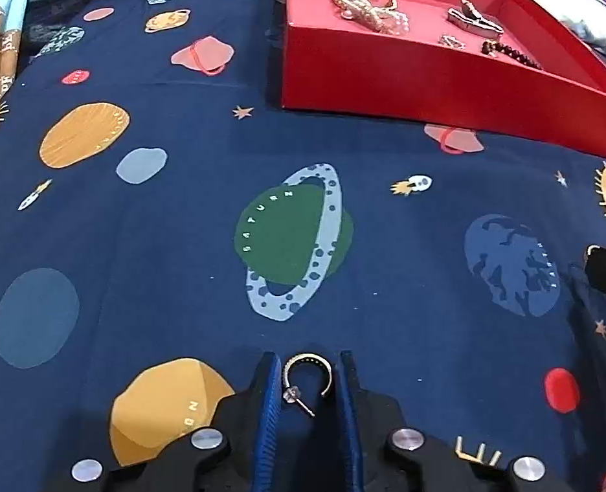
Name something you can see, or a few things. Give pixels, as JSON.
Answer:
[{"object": "hoop earring", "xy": [307, 373]}]

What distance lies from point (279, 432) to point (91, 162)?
0.490 ft

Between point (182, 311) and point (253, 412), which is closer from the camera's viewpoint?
point (253, 412)

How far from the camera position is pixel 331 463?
0.362ft

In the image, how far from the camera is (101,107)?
0.197m

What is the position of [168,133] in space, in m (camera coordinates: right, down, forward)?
(-0.067, -0.057, 0.186)

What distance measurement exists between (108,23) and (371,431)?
34.7cm

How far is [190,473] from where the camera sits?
6.2 centimetres

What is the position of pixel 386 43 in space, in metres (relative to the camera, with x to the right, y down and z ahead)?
(0.039, -0.095, 0.167)

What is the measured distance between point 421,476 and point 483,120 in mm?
200

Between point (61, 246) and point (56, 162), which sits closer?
point (61, 246)

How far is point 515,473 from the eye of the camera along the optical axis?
0.201 ft

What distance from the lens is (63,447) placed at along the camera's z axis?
10.1 cm

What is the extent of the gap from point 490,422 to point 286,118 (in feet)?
0.550

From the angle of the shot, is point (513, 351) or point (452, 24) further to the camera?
point (452, 24)

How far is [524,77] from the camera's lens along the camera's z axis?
6.95 inches

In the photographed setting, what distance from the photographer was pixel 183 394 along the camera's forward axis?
0.388 ft

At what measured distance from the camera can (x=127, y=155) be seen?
17.5 centimetres
